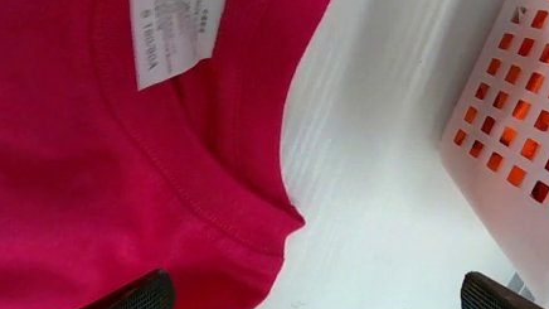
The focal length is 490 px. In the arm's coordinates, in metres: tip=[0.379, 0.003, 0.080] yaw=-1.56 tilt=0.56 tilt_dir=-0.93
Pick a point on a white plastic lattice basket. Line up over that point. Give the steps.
White plastic lattice basket: pixel (540, 153)
Where the gripper would land: (250, 196)
Offset right in the picture ≈ 0.081 m
Offset up in the picture ≈ 0.027 m
Picture right, in the arm's axes = (cos(yaw), sin(yaw)) = (cos(-1.56), sin(-1.56)) = (0.011, -1.000)
Picture up, in the arm's axes = (-sin(yaw), cos(yaw)) = (1.000, 0.011)
Move = offset right × picture right + offset up × picture up = 0.081 × (0.011, -1.000) + 0.027 × (1.000, 0.011) = (0.028, -0.081) m
New position = tip + move = (0.379, 0.003) + (0.028, -0.081) = (0.407, -0.078) m
Distance to move = √(0.028² + (-0.081)²) = 0.086 m
Lined up before the move (within 0.02 m)? 0.086 ≥ 0.02, so no
